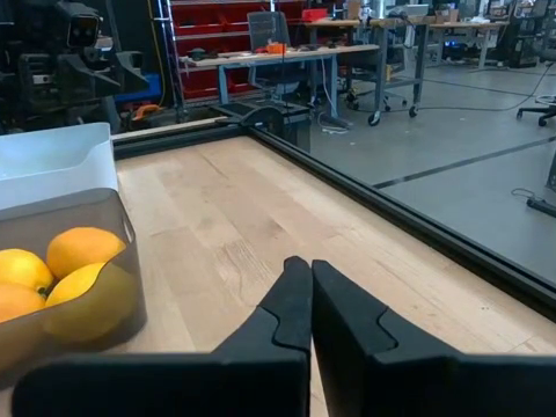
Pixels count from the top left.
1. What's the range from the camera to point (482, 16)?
approx. 17.1 feet
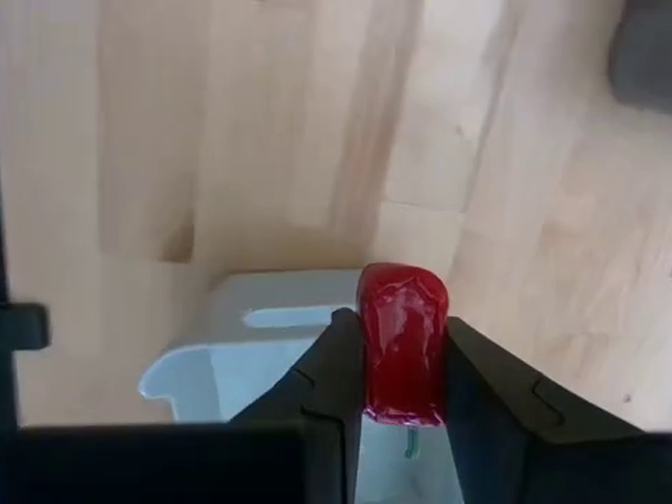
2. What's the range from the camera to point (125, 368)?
approx. 0.9 feet
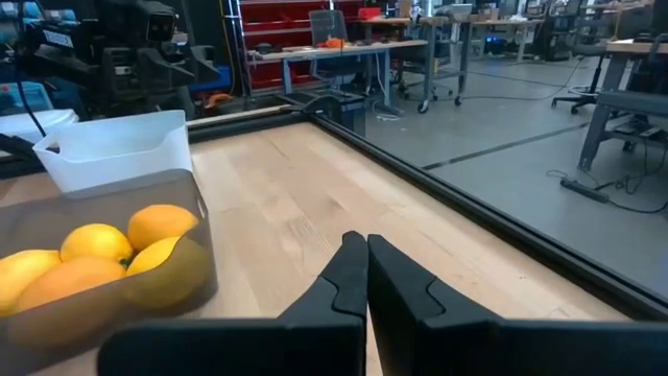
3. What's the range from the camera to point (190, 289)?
approx. 0.9 feet
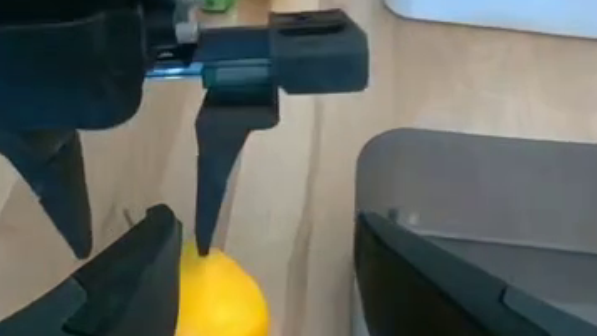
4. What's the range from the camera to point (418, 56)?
approx. 1.3 feet
